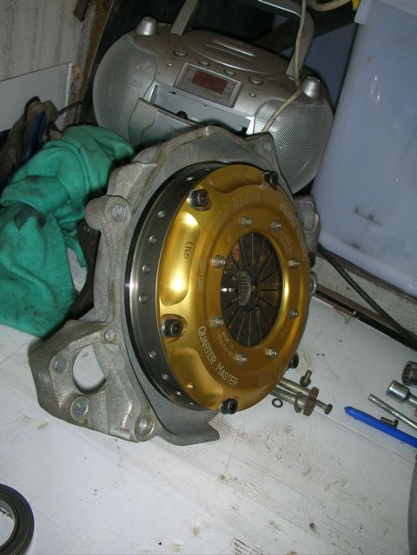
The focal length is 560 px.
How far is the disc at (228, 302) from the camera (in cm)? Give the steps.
Opposite edges: (216, 164), (216, 411)
Real size ≈ 21.8 cm
Size in the image = 411 - 164 = 247 px
Distance = focal length · real size / size in the image = 560 · 21.8 / 247 = 49.4 cm
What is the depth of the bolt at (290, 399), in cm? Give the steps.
Opposite edges: (270, 394), (315, 405)
Real size ≈ 4.8 cm
Size in the image = √((315 - 270)² + (405 - 394)²) = 46 px
Distance = focal length · real size / size in the image = 560 · 4.8 / 46 = 58.4 cm
